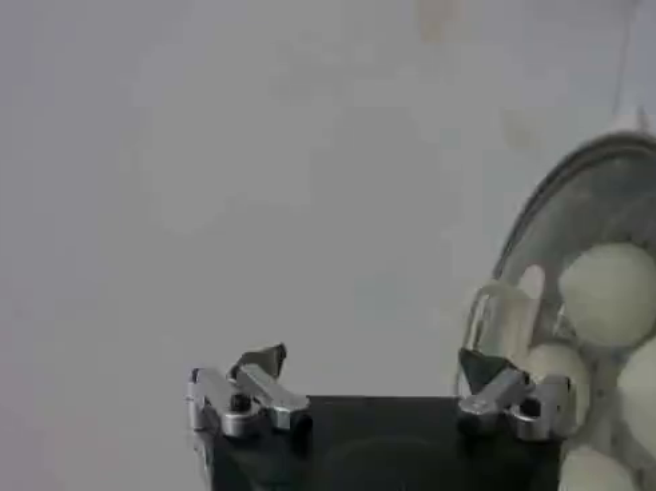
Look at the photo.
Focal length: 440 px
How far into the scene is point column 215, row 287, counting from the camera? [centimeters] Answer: around 61.6cm
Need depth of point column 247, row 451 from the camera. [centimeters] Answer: around 11.5cm
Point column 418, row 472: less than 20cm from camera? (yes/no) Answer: yes
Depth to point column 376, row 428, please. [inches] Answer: around 4.9in
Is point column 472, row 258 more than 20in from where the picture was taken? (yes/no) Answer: yes
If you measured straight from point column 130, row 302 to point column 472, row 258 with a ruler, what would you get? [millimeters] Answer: around 478mm
